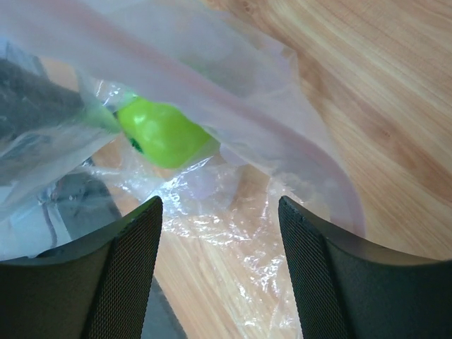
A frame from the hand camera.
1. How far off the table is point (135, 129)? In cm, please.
~7.1 cm.
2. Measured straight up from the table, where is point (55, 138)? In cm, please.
~10.6 cm.
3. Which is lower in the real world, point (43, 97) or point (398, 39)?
Point (398, 39).
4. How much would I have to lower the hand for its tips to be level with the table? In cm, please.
~7.2 cm.
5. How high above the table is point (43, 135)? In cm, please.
~11.3 cm.
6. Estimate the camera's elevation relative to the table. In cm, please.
~18.9 cm.
